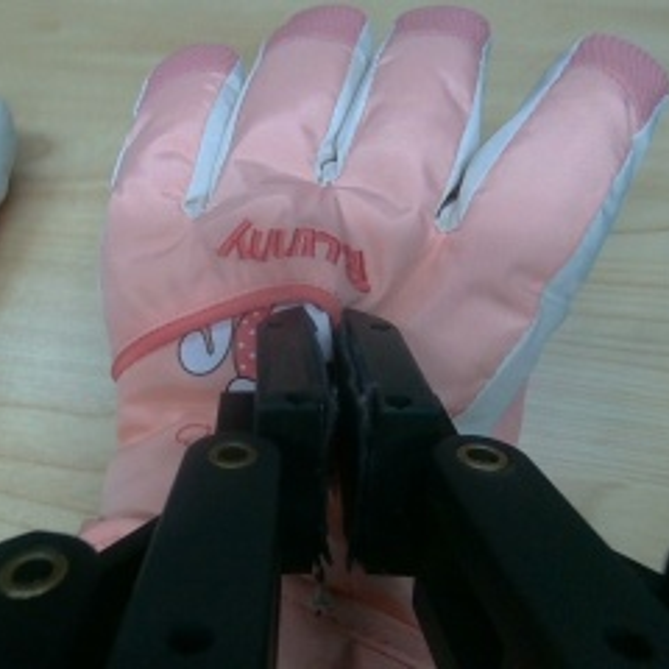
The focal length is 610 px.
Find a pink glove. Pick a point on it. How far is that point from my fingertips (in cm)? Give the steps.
Where the fingertips would meet: at (309, 369), depth ≈ 11.2 cm
Pink glove: at (313, 188), depth ≈ 13.6 cm
Ahead = object depth - fingertip depth = 13.6 - 11.2 = 2.4 cm
Right of the fingertips ≈ 0.3 cm
Down from the fingertips ≈ -3.9 cm
Distance = √(ahead² + right² + down²) = √(2.4² + 0.3² + (-3.9)²) = 4.6 cm
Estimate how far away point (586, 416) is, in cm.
16.7
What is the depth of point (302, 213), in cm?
12.8
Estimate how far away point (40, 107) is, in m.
0.22
